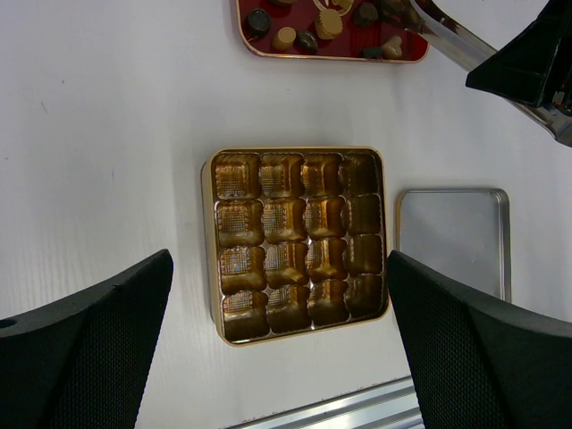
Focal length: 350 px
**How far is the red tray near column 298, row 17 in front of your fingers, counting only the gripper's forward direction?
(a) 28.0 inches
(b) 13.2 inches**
(b)

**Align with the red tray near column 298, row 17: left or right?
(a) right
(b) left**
(a)

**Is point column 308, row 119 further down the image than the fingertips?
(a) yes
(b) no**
(b)

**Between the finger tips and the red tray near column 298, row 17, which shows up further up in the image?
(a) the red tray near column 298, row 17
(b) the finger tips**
(a)

